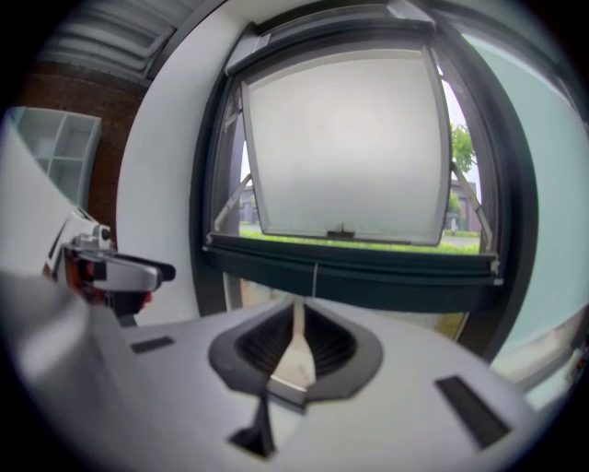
Quick check: how far is the point at (x=246, y=251) from the point at (x=281, y=289)? I need it in centimeters. Tell me briefly.

About 14.0 cm apart.

Quick check: how far is the point at (x=260, y=177) from the point at (x=294, y=181)? I need it in centimeters. Tell me briefly.

About 18.4 cm apart.

Quick check: how far is the point at (x=200, y=238) from the point at (x=322, y=211)? I need it in centimeters. Tell me briefly.

About 49.3 cm apart.

Of the point at (x=281, y=289) and the point at (x=294, y=181), which sits deeper in the scene? Tell me briefly.

The point at (x=294, y=181) lies farther out.

